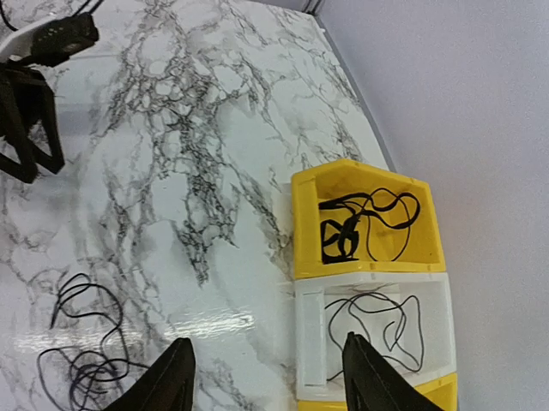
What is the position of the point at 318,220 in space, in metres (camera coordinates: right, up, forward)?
(0.053, -0.018, 0.305)

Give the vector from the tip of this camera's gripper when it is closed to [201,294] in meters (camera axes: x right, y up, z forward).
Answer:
(-0.065, -0.036, 0.180)

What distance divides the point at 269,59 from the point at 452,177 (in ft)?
1.135

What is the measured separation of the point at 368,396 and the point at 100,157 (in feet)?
1.058

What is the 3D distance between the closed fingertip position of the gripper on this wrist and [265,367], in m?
0.204

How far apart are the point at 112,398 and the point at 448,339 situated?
34.9 cm

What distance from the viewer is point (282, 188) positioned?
0.359 metres

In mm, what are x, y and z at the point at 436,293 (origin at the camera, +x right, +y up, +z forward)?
(198, -106, 299)

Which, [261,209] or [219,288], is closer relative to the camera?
[219,288]

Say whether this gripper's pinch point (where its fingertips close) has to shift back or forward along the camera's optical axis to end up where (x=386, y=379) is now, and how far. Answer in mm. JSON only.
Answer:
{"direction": "back", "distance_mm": 30}

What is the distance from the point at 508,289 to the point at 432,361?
0.479ft

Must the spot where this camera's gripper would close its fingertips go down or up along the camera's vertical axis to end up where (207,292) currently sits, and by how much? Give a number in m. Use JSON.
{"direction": "down", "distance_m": 0.035}

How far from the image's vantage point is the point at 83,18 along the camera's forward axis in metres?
0.163

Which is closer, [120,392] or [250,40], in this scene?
[120,392]

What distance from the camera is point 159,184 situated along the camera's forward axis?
0.990 feet

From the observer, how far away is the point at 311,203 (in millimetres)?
311

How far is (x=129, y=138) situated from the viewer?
30.9 centimetres

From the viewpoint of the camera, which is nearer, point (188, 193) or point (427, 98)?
point (188, 193)

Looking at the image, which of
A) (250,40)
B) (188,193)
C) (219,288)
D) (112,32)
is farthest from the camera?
(250,40)

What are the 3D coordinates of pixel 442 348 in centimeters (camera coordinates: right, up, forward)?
(19.8, -16.5, 26.7)

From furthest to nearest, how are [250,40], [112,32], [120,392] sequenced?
[250,40] > [112,32] > [120,392]

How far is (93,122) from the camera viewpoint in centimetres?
30.0

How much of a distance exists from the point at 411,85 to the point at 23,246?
0.572 metres

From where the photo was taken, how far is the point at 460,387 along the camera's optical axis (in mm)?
338

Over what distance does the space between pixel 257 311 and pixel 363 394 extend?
8.70 inches

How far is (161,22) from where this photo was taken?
1.343ft

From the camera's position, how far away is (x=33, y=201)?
23.9cm
